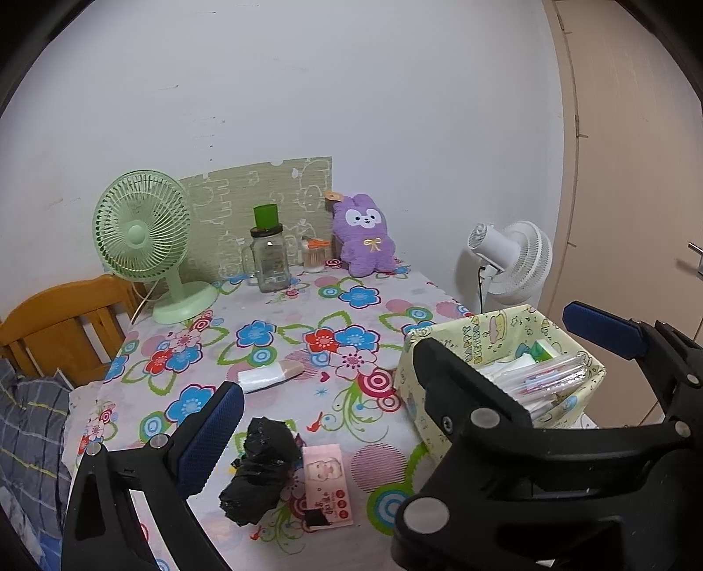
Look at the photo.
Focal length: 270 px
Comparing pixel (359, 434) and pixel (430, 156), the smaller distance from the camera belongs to pixel (359, 434).
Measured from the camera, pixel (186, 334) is 45 cm away.
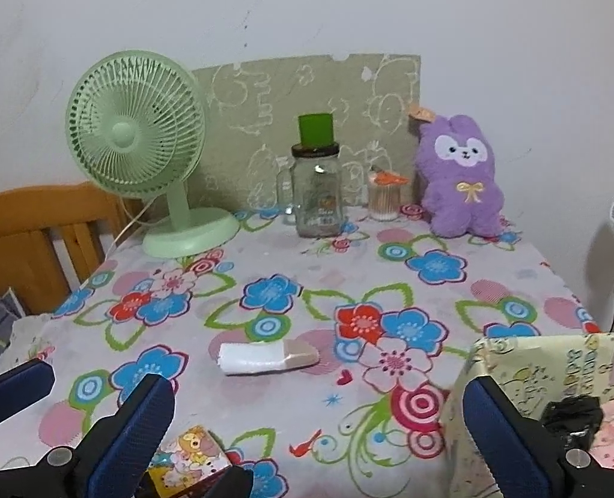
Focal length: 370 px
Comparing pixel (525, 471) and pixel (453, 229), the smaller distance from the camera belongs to pixel (525, 471).
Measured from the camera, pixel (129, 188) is 49 cm away.
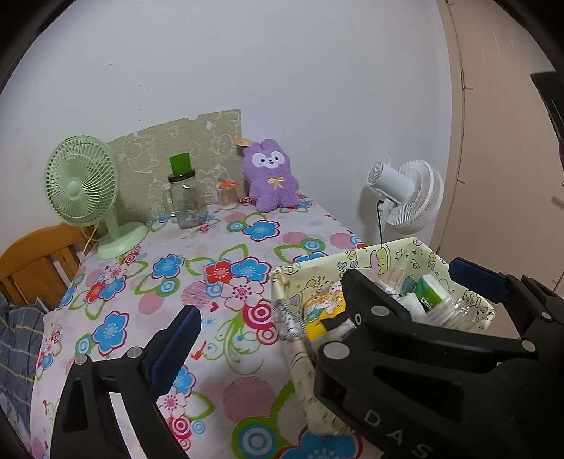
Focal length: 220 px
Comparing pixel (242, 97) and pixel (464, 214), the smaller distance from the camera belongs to pixel (242, 97).
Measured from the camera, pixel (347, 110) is 63 cm away.
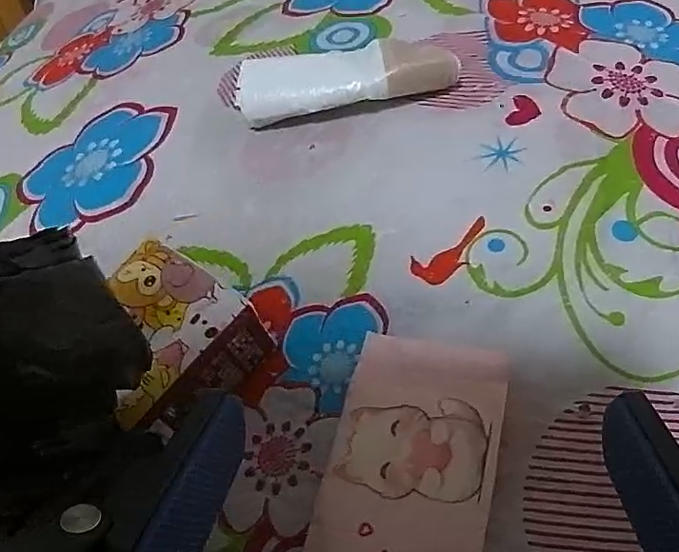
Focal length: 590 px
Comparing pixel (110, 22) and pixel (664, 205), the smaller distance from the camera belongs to pixel (664, 205).
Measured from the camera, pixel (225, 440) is 11 cm away.
